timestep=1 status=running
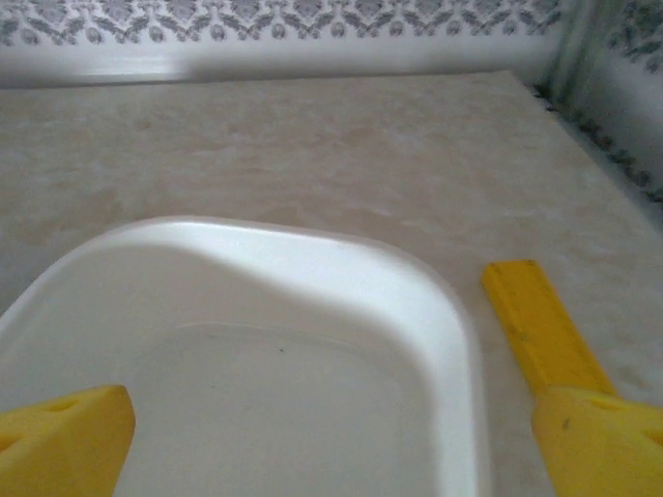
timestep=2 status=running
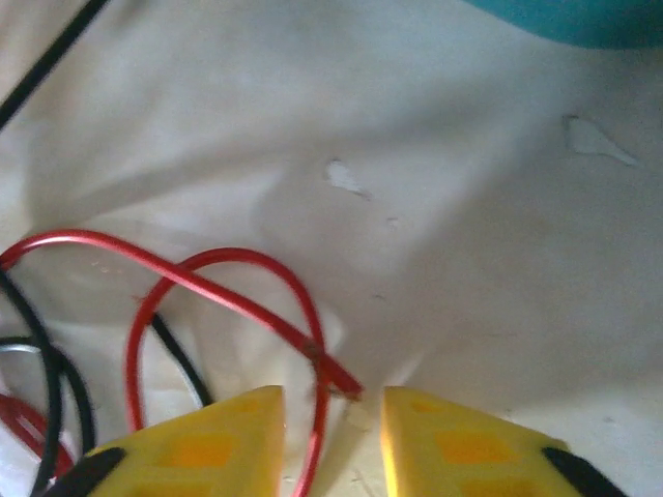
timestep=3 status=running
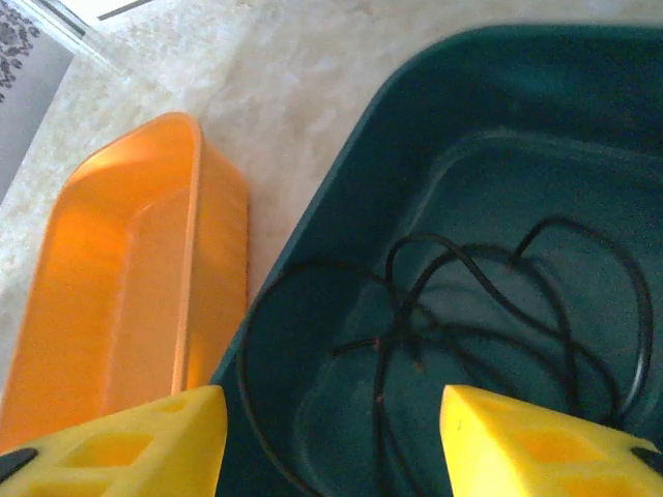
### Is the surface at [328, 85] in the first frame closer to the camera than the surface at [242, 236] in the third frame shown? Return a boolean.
false

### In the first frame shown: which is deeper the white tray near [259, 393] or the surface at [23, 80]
surface at [23, 80]

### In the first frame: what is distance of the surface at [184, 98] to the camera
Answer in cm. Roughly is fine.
39

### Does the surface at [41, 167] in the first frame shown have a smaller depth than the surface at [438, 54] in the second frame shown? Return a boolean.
false

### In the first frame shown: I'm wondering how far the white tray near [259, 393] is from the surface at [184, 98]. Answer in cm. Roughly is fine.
31

